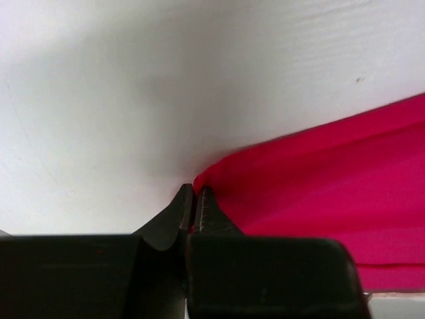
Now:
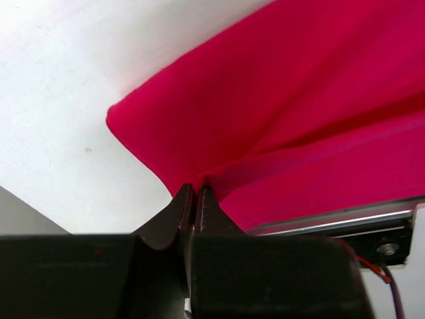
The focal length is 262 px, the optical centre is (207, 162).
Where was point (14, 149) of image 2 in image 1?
hidden
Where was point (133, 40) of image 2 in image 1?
hidden
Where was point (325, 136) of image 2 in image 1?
hidden
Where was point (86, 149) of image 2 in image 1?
hidden
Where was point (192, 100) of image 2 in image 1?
hidden
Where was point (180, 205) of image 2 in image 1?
on the gripper
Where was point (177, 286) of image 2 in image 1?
on the gripper
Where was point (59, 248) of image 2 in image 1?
on the gripper
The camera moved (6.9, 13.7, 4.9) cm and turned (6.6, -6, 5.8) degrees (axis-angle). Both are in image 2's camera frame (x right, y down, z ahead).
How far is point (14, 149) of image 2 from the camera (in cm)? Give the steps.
Same point in image 1: hidden, so can't triangulate
Estimated depth: about 21.8 cm
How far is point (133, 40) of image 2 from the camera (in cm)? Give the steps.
Same point in image 1: hidden, so can't triangulate
Estimated depth: about 14.8 cm
